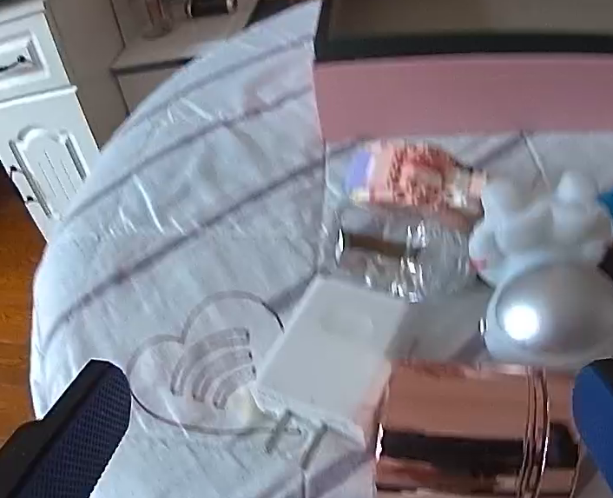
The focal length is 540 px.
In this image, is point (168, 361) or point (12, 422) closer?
point (168, 361)

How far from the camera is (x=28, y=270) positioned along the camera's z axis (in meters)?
1.338

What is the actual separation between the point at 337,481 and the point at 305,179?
0.153m

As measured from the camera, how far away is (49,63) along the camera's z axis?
0.933 m

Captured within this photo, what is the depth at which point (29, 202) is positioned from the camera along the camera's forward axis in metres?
1.218

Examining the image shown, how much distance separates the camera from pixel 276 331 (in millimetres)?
201

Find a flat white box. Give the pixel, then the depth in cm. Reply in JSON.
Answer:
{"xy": [334, 351], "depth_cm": 17.1}

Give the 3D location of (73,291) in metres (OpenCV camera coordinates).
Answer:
(-0.109, 0.021, 0.232)

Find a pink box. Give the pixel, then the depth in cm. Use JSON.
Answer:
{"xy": [532, 90], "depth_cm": 25.2}

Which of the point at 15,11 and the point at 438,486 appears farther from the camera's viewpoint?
the point at 15,11

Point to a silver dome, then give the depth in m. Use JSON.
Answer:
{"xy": [550, 321], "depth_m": 0.150}

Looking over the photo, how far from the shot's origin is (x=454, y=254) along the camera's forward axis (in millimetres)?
193

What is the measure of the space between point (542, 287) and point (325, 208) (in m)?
0.117

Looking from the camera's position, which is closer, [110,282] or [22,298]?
[110,282]

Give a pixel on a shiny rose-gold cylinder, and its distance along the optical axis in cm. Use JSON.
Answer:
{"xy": [476, 442], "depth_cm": 12.4}

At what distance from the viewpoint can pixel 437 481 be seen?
0.409ft

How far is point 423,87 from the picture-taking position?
0.259 metres

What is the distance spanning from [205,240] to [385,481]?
146 millimetres

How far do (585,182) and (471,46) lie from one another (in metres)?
0.109

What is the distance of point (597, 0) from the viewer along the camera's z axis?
0.387 m

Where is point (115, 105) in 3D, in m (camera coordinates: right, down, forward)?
(-0.446, -0.324, 1.155)
